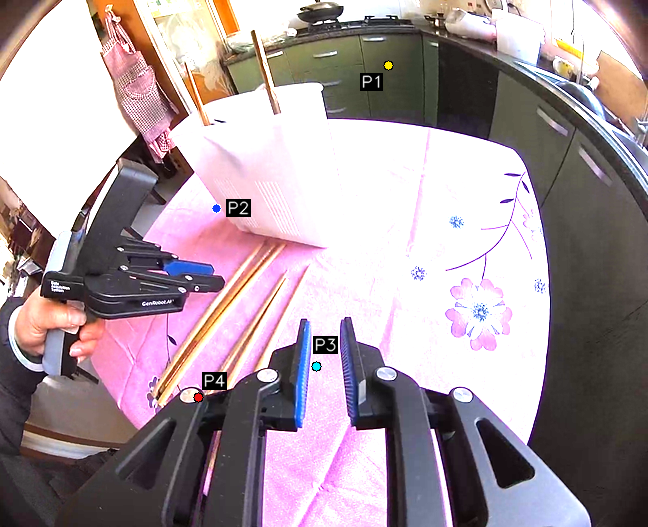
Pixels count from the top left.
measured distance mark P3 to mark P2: 27.6 centimetres
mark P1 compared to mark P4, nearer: Mark P4
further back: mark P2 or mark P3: Mark P2
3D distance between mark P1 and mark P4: 179.8 centimetres
